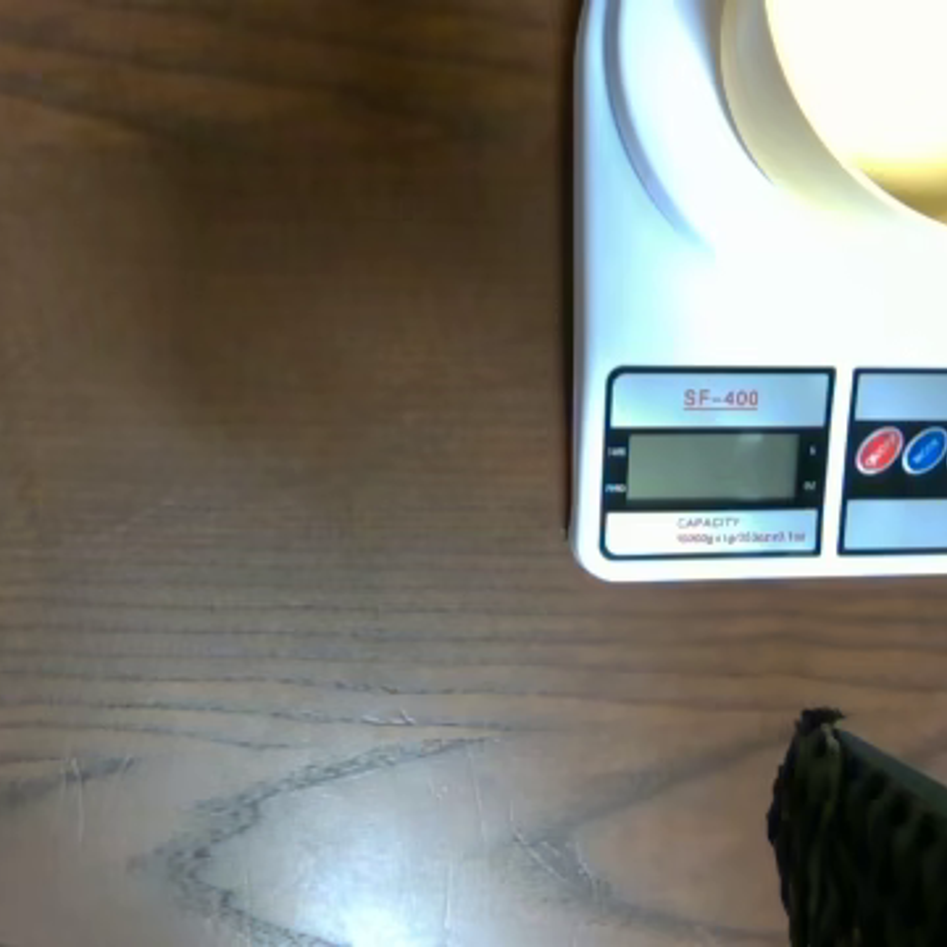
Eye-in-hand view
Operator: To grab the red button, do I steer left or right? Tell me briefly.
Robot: Right, judging by the image.
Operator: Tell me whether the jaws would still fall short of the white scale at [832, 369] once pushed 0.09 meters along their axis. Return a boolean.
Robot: True
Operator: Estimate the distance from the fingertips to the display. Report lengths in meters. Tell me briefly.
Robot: Looks like 0.183 meters.
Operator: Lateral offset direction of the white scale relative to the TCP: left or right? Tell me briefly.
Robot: Looks like right.
